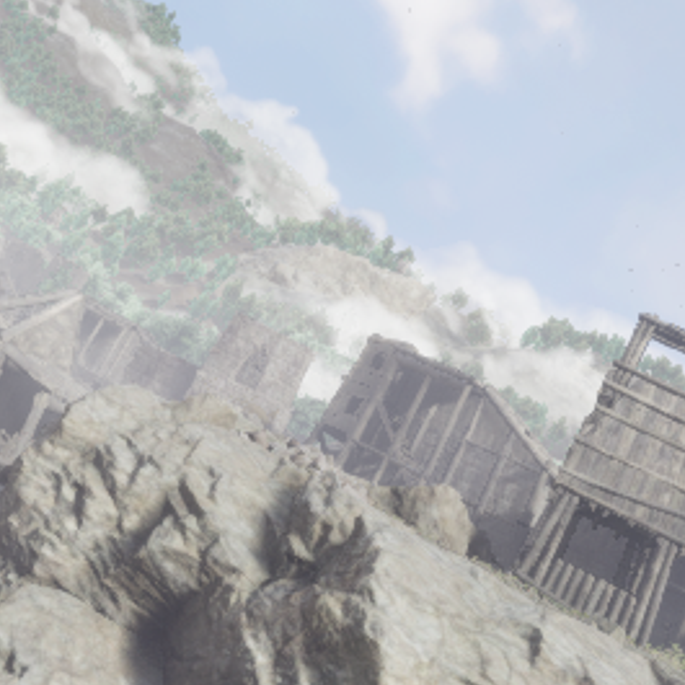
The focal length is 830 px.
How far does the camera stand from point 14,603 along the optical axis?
15.7 meters

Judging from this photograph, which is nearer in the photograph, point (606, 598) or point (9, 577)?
point (9, 577)

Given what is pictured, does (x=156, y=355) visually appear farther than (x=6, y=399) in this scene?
Yes

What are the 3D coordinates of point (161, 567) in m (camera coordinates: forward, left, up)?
(15.59, 3.05, -3.99)

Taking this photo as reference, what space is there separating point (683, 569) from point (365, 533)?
18382 millimetres

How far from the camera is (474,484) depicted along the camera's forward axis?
42.5 meters

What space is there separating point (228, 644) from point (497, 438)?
30.7m

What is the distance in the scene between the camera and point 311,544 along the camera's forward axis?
15.3m

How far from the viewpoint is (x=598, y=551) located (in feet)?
100.0

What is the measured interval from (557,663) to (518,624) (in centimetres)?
91

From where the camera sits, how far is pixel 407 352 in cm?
4469

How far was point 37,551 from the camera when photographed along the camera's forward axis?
1619 centimetres

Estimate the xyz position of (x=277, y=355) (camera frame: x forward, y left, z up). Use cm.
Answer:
(5777, 389, -91)

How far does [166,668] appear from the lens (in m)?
15.3

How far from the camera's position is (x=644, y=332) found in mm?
22810

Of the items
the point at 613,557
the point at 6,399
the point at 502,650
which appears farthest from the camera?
the point at 6,399

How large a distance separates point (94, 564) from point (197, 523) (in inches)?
81.6

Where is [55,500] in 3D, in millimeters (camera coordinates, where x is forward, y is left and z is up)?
(16948, 5271, -2993)

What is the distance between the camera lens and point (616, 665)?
14.6 meters

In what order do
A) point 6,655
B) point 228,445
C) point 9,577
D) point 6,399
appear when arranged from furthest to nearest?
point 6,399 > point 228,445 > point 9,577 > point 6,655

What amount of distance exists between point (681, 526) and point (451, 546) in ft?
19.8

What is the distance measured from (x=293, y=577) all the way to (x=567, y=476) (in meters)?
9.66

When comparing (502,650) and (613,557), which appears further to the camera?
(613,557)
